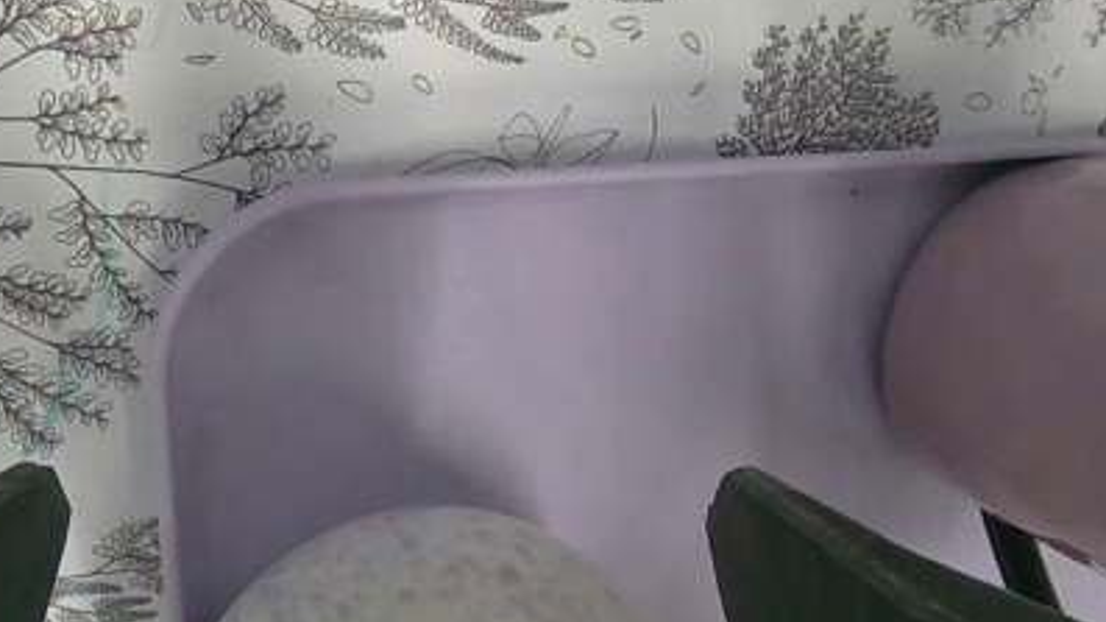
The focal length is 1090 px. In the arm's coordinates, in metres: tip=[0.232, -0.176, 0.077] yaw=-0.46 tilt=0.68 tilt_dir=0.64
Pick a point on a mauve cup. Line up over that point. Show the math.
Mauve cup: at (1087, 363)
Going straight down, the gripper lands at: (272, 360)
Offset right in the picture ≈ 0.141 m
Offset up in the picture ≈ 0.002 m
Picture right, in the arm's axes = (cos(yaw), sin(yaw)) = (cos(-0.46), sin(-0.46)) = (0.896, -0.444)
Picture up, in the arm's axes = (-sin(yaw), cos(yaw)) = (0.444, 0.896)
Move = offset right · picture right + offset up · picture up = 0.141 · (0.896, -0.444) + 0.002 · (0.444, 0.896) = (0.127, -0.061) m
Goal = tip + move = (0.232, -0.176) + (0.127, -0.061) = (0.359, -0.237) m
Length of the move = √(0.127² + (-0.061)²) = 0.141 m
Already lined up (within 0.02 m)? 0.141 ≥ 0.02, so no
